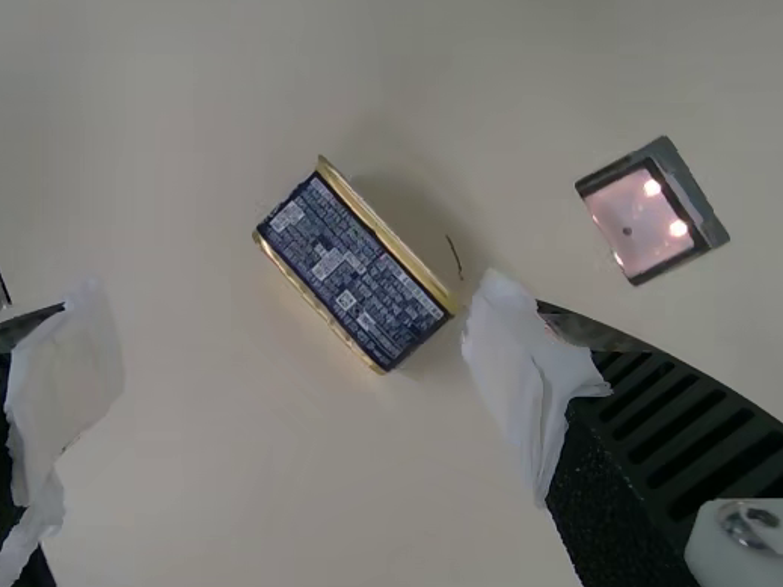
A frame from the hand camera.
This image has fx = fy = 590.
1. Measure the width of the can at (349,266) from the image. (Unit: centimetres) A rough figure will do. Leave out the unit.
5
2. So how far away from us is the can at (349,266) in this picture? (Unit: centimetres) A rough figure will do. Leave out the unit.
27
